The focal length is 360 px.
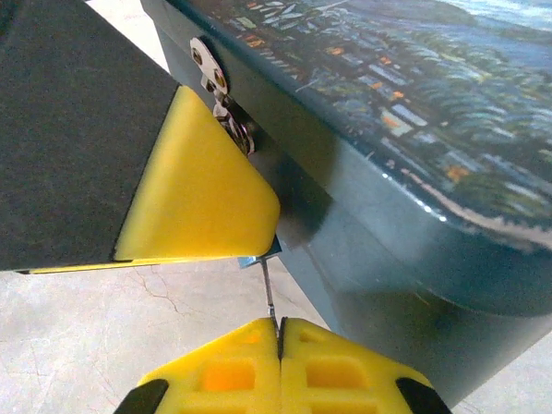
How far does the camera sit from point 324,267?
0.369 ft

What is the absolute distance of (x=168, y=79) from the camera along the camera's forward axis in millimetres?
67

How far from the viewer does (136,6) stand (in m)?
0.34

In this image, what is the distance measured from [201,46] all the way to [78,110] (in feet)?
0.16

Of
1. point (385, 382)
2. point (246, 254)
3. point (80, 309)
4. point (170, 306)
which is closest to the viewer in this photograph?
point (385, 382)

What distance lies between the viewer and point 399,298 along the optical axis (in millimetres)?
78

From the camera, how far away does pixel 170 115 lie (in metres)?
0.07

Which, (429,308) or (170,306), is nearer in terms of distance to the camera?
(429,308)

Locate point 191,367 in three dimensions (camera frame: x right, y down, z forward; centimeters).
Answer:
(-1.6, 3.0, 6.9)

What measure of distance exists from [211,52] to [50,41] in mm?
44

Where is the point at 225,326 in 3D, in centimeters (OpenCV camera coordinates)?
(-2.7, 6.3, 19.1)

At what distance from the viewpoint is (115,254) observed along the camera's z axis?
2.42 inches

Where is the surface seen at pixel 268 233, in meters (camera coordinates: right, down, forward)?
(-0.002, 0.006, 0.089)

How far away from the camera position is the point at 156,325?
0.20 m

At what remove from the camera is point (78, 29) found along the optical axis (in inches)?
2.48

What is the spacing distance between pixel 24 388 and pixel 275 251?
0.724 feet

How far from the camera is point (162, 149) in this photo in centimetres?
6.5

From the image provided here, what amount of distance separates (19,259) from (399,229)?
0.06 meters

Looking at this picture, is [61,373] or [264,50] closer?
[264,50]

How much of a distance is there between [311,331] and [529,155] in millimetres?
55

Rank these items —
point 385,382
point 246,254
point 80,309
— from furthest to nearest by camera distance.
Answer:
point 80,309, point 246,254, point 385,382

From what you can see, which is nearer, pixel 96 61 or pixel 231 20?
pixel 96 61

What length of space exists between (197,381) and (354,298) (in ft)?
0.17
